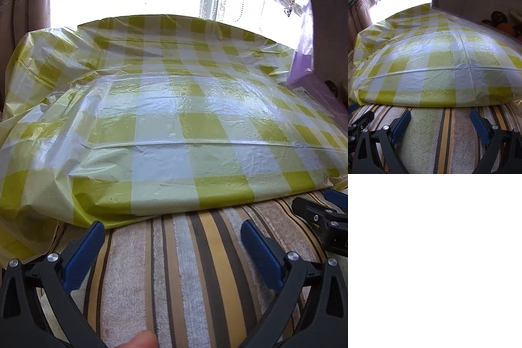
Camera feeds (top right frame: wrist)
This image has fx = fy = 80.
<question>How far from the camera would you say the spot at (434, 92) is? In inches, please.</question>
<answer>5.3 inches</answer>
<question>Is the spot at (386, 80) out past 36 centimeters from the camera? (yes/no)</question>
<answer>No</answer>
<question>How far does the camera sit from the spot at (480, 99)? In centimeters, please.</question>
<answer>11.3 centimeters</answer>
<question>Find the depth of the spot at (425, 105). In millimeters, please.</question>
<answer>126 millimeters</answer>
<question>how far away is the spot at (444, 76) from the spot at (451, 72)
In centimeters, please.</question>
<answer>1.7 centimeters</answer>
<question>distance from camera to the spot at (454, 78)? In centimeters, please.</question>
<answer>14.2 centimeters</answer>
